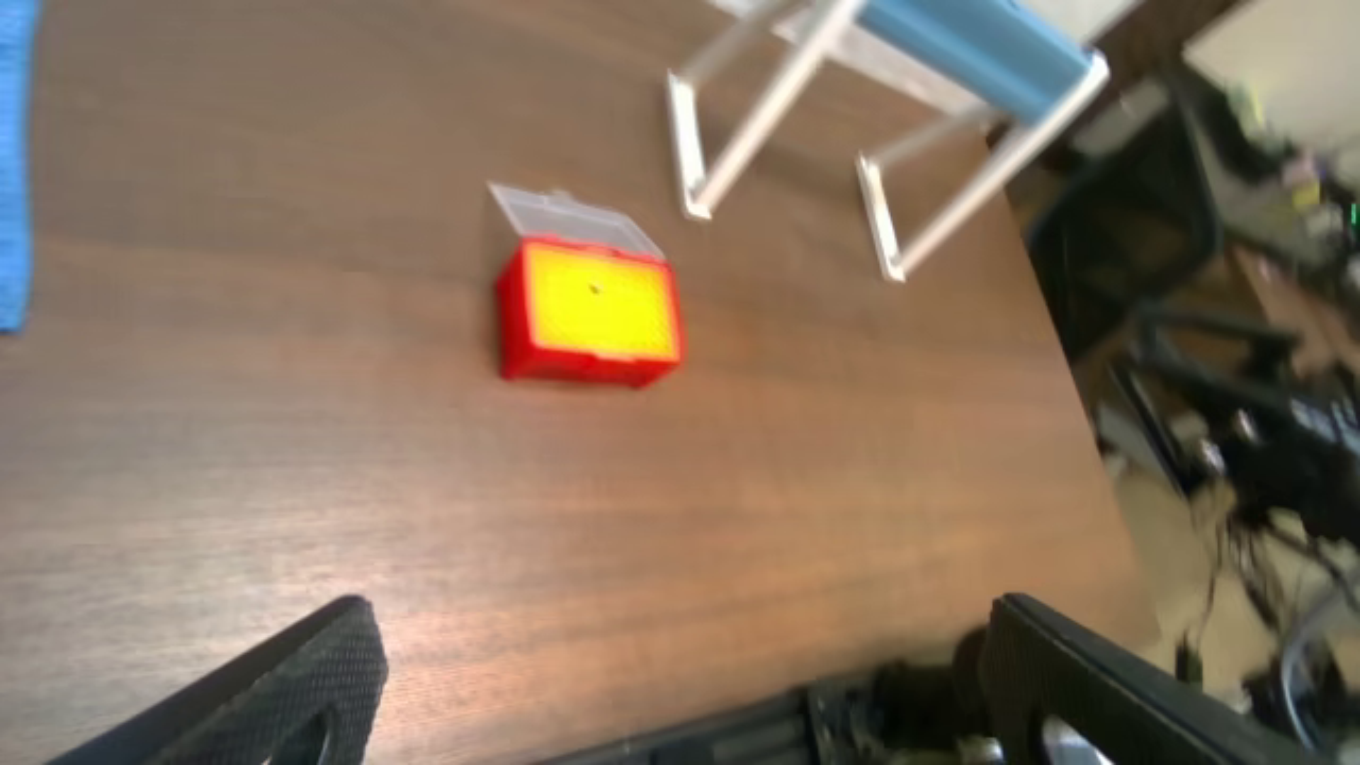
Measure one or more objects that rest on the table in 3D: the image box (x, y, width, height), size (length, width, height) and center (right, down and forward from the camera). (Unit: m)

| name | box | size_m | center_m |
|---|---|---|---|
| red and yellow box | [497, 238, 187, 149] | [0.125, 0.093, 0.058] | [-0.072, -0.045, 0.510] |

